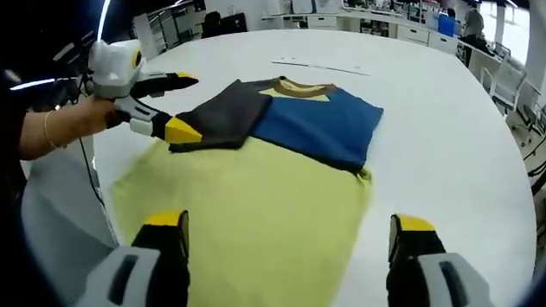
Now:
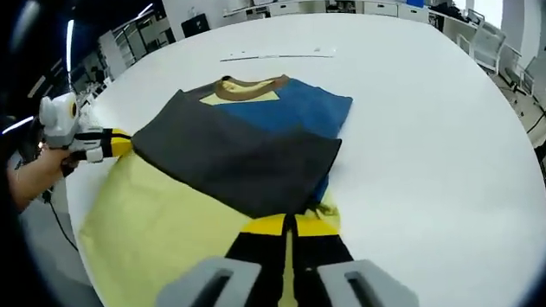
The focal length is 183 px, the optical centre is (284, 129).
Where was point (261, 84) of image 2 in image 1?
[314, 87]
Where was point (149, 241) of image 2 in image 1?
[211, 194]
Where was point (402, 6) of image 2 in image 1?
[434, 34]
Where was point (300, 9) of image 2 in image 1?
[337, 23]
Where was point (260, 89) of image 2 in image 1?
[313, 91]
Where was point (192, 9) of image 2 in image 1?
[232, 7]
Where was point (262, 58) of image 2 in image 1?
[312, 67]
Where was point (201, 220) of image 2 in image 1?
[268, 178]
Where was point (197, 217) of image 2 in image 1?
[265, 175]
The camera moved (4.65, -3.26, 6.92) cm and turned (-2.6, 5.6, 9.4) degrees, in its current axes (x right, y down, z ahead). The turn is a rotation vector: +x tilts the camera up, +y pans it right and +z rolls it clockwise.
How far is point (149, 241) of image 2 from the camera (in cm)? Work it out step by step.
In image 1: (211, 194)
Lens distortion: too large to triangulate
Depth by eye ≈ 12.3 cm
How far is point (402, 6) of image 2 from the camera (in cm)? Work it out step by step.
In image 1: (434, 34)
Lens distortion: too large to triangulate
Depth by eye ≈ 136.7 cm
